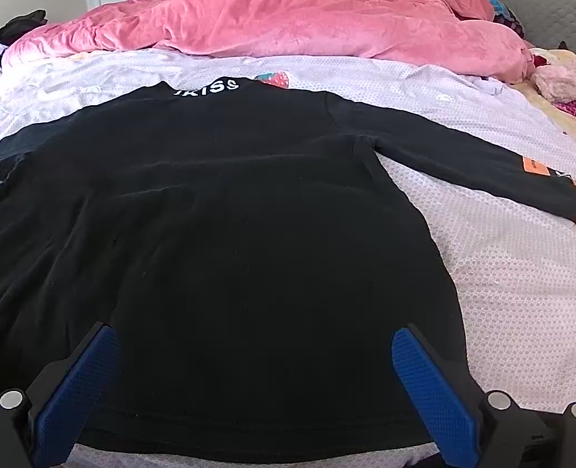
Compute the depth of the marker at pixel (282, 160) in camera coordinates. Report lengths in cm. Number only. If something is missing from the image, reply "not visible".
not visible
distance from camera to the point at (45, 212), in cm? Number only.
25.3
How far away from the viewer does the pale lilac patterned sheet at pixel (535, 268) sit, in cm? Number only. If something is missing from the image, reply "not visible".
22.5
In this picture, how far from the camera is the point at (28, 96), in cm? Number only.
48.9
